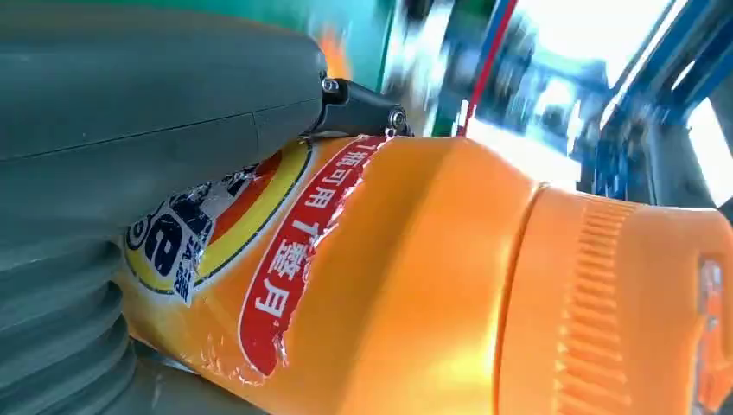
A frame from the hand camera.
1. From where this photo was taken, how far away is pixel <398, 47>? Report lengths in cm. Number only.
86.5
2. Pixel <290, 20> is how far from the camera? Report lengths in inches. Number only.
19.4
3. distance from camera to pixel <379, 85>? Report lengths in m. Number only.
0.851
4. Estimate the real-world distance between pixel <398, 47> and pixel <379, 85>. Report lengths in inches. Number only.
4.2
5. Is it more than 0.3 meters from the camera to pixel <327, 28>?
yep
